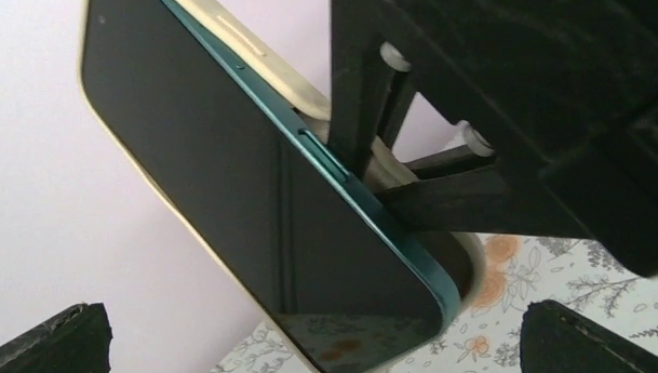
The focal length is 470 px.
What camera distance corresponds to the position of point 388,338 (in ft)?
0.43

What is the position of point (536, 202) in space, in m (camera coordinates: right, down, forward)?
(0.034, 0.003, 0.080)

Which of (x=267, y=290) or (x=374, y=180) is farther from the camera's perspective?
(x=267, y=290)

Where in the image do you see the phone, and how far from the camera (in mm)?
[256, 194], 137 mm

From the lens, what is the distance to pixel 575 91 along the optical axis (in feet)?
0.16

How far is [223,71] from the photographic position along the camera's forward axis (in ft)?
0.40

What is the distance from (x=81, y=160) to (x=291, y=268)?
295mm

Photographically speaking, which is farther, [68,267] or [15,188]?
[68,267]

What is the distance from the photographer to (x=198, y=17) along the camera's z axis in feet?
0.40

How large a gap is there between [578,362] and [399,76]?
0.07m

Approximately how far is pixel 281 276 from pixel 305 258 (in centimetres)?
1.7

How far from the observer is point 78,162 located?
36.6 centimetres

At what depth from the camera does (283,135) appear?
118 millimetres

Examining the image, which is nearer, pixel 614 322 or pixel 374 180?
pixel 374 180

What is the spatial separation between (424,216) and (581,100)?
6.2cm

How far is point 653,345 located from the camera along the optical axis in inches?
12.04

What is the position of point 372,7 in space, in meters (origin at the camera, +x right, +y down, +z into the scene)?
(0.007, -0.031, 0.079)

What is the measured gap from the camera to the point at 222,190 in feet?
0.48
